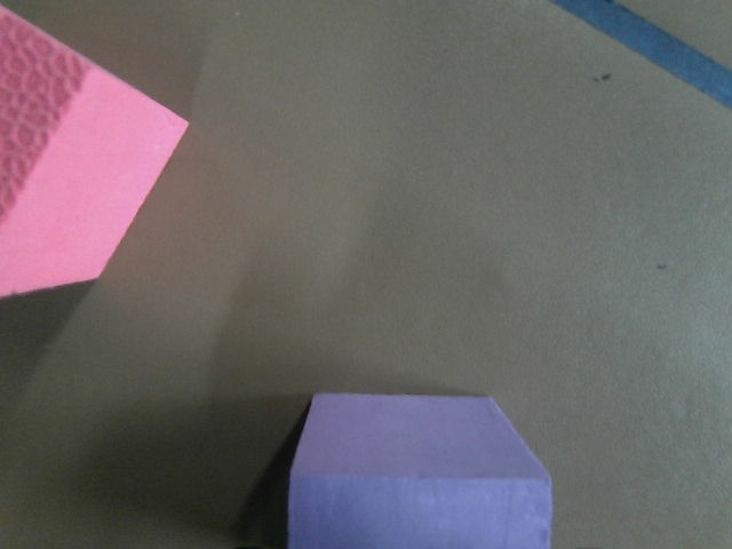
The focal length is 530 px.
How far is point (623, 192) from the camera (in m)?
0.173
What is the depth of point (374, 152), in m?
0.173
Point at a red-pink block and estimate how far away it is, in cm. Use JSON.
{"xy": [87, 143], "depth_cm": 12.5}
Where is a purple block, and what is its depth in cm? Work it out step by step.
Pixel: (397, 471)
Opposite edges: (292, 471), (546, 471)
Size in pixels = 546 - 292 = 254 px
Real size ~ 5.9 cm
Depth = focal length * real size / size in pixels = 530 * 5.9 / 254 = 12.3 cm
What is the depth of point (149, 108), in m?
0.143
